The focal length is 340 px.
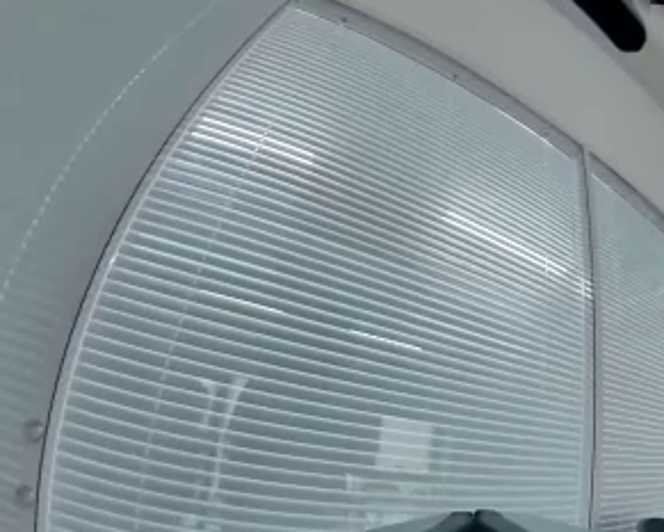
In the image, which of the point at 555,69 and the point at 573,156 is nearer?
the point at 573,156

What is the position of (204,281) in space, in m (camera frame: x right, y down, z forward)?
(-0.210, 0.021, 0.606)

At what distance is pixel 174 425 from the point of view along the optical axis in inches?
19.77

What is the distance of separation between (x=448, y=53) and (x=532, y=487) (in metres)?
1.284

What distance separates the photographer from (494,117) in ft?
3.257

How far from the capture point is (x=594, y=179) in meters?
1.043

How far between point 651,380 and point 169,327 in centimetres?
128.7

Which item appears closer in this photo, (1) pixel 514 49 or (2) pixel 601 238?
(2) pixel 601 238

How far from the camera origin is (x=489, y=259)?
2.483 feet

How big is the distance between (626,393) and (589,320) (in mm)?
261

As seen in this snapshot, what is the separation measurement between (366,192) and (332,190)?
0.072 metres

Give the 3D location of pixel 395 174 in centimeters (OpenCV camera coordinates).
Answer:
(13.4, -20.8, 79.2)

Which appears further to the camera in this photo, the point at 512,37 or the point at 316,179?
the point at 512,37

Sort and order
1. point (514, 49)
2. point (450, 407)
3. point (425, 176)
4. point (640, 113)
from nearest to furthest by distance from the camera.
point (450, 407) → point (425, 176) → point (514, 49) → point (640, 113)

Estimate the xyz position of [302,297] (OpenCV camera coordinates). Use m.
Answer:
(-0.052, 0.054, 0.627)

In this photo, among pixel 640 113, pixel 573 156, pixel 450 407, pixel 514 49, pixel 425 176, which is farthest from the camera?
pixel 640 113

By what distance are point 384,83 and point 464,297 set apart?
61.3 centimetres

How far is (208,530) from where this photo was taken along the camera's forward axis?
1.444 feet

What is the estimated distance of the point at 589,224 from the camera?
92.7 cm

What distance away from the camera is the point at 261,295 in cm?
61.4

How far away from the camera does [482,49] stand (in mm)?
1135

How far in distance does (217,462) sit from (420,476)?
0.337 meters

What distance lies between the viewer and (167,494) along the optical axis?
1.496 feet
